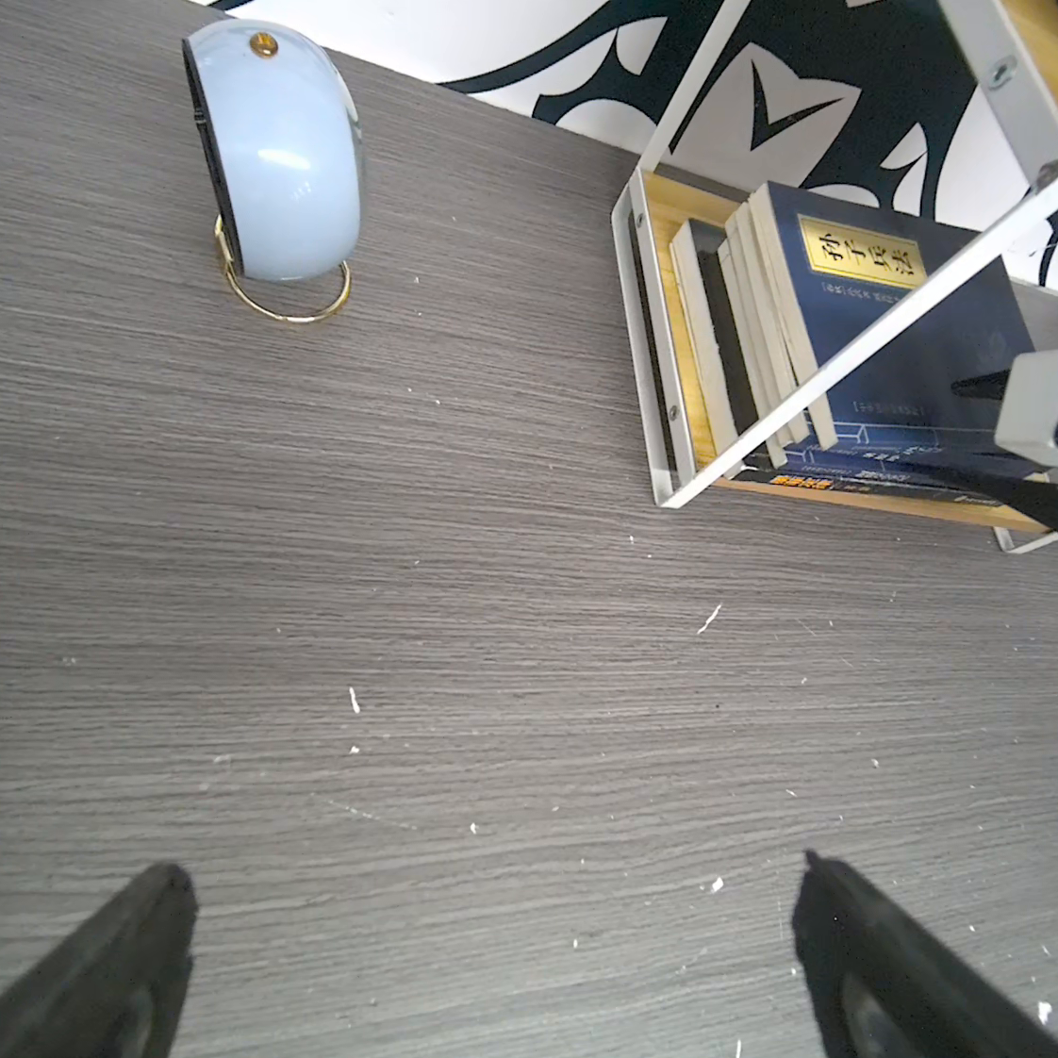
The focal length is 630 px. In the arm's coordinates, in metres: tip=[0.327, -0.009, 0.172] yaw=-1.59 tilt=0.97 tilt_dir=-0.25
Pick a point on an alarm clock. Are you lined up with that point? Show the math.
Alarm clock: pixel (271, 96)
Spot straight below the gripper: (347, 892)
Gap right in the picture ≈ -0.064 m
Gap up in the picture ≈ 0.240 m
Picture right, in the arm's axes = (cos(yaw), sin(yaw)) = (cos(-1.59), sin(-1.59)) = (-0.019, -1.000)
Picture up, in the arm's axes = (-sin(yaw), cos(yaw)) = (1.000, -0.019)
Move = gap right × picture right + gap up × picture up = -0.064 × (-0.019, -1.000) + 0.240 × (1.000, -0.019) = (0.241, 0.059) m
Goal = tip + move = (0.327, -0.009) + (0.241, 0.059) = (0.568, 0.050) m
Distance to move = √(0.241² + 0.059²) = 0.248 m
Lined up (within 0.02 m)? 0.248 ≥ 0.02, so no
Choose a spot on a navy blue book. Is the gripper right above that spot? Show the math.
Navy blue book: pixel (849, 256)
Spot straight below the gripper: (347, 892)
Gap right in the picture ≈ 0.215 m
Gap up in the picture ≈ 0.269 m
Picture right, in the arm's axes = (cos(yaw), sin(yaw)) = (cos(-1.59), sin(-1.59)) = (-0.019, -1.000)
Picture up, in the arm's axes = (-sin(yaw), cos(yaw)) = (1.000, -0.019)
Move = gap right × picture right + gap up × picture up = 0.215 × (-0.019, -1.000) + 0.269 × (1.000, -0.019) = (0.265, -0.220) m
Goal = tip + move = (0.327, -0.009) + (0.265, -0.220) = (0.592, -0.229) m
Distance to move = √(0.265² + (-0.220)²) = 0.344 m
Lined up (within 0.02 m)? 0.344 ≥ 0.02, so no
